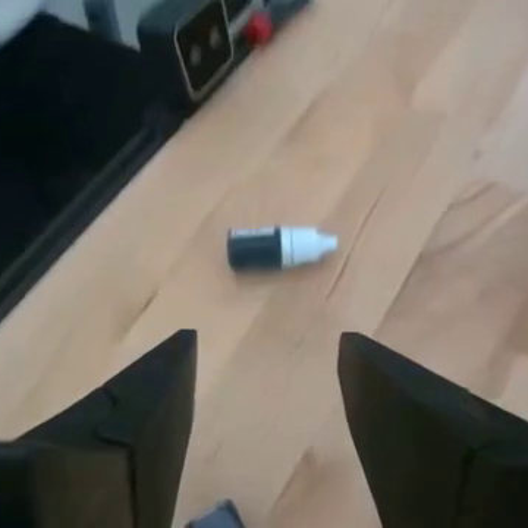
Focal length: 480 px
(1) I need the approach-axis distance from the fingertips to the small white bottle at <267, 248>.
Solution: ~103 millimetres
